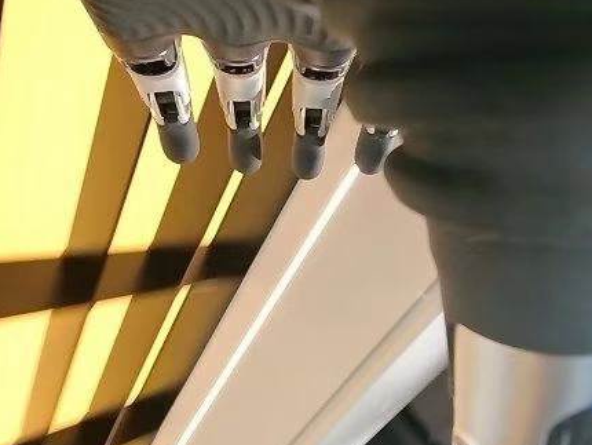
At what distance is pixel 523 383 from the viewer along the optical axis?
6.5 cm

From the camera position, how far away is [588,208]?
5.3cm

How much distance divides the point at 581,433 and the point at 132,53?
0.12 meters

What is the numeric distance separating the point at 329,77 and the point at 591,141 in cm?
10.2

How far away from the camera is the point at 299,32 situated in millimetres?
92

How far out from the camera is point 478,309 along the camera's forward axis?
6.6cm

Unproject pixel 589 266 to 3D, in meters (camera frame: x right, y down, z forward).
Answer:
(0.037, 0.006, 0.057)

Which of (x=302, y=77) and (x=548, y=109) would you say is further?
(x=302, y=77)

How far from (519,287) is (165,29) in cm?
8.4

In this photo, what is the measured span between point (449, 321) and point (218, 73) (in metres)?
0.11

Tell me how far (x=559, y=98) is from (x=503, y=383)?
0.04 metres

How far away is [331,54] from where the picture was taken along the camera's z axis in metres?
0.12

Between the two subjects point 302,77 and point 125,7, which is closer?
point 125,7

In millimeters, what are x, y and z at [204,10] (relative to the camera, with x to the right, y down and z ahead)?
(-18, -41, 87)

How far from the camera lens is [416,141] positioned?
2.51 inches

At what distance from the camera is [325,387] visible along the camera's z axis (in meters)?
0.89

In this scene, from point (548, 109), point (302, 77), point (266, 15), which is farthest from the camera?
point (302, 77)

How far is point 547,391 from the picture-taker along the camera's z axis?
64 millimetres

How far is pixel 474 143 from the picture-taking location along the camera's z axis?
0.06 metres

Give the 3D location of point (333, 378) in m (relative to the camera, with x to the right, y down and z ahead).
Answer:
(0.079, 0.323, 0.874)

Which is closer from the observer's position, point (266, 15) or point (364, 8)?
point (364, 8)

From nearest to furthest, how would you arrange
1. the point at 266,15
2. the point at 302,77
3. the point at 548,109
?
the point at 548,109 < the point at 266,15 < the point at 302,77
